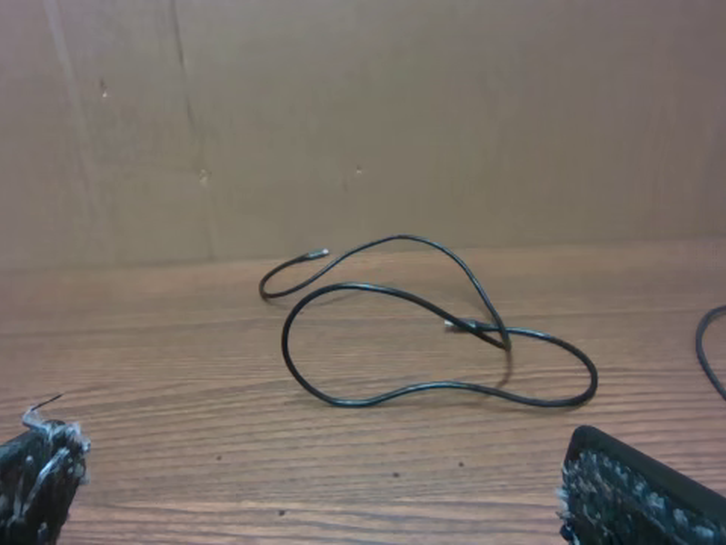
1. What distance is the plain cardboard wall seen at column 304, row 121 from the camera at? Tell me briefly.
The depth is 0.571 m.
2. Can you tell if pixel column 345, row 480 is more than 0.1 m away from the camera? Yes or no?
yes
3. I need the actual distance from the plain cardboard wall seen at column 304, row 121 to pixel column 527, row 520, not the on-screen one. Tell me briefly.
About 0.456 m, straight-line.
